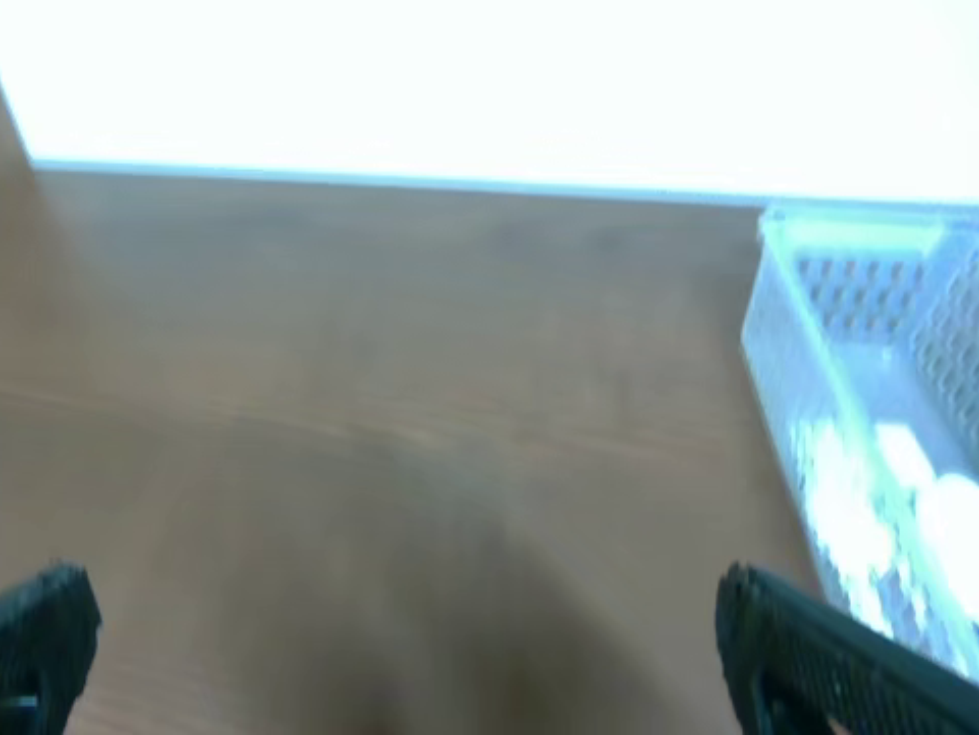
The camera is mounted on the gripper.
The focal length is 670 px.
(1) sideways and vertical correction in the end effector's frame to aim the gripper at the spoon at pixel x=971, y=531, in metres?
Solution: right 0.281 m; down 0.141 m
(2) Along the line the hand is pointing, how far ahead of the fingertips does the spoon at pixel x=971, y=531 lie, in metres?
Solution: about 0.184 m
